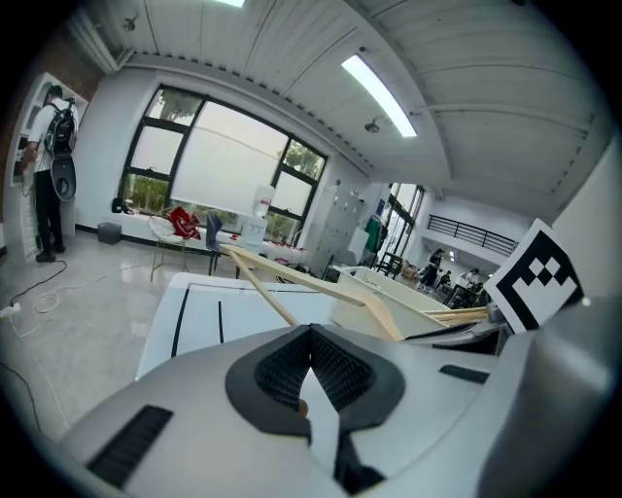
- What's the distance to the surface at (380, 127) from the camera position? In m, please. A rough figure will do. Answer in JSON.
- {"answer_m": 1.8}
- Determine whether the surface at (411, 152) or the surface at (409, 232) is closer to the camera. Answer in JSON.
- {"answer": "surface at (411, 152)"}
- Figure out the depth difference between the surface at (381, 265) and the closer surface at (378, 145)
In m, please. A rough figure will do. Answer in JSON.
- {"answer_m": 2.1}
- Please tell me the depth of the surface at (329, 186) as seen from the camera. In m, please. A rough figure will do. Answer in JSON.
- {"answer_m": 3.0}
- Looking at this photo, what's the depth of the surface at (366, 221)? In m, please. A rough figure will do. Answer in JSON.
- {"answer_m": 3.8}
